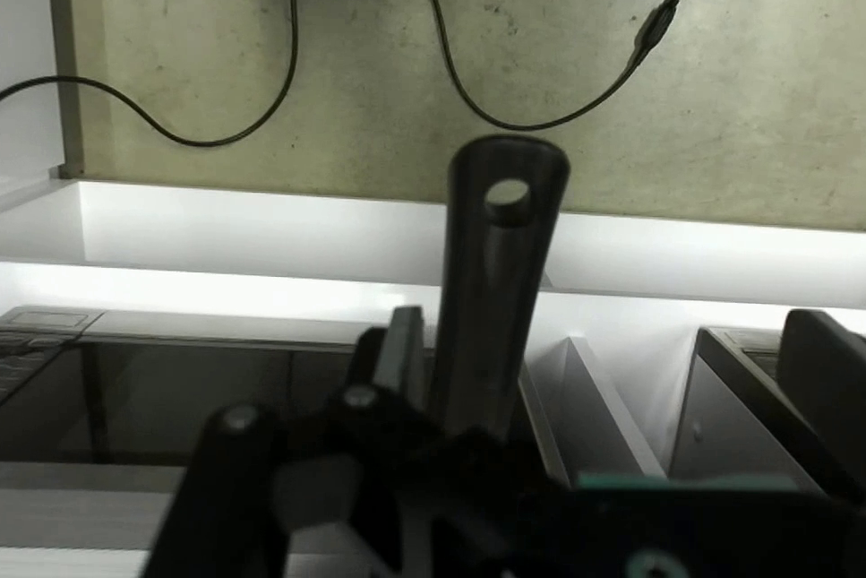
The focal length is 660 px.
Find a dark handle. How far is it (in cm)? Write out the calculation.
Pixel: (499, 229)
Endpoints: (444, 274), (535, 296)
Size in the image = √((535 - 444)² + (296 - 274)²) = 94 px
Actual size ≈ 2.6 cm
Distance from the camera = focal length × actual size / size in the image = 660 × 2.6 / 94 = 18.3 cm
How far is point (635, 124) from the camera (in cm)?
115.9
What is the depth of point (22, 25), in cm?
91.6
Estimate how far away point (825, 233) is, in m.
1.12
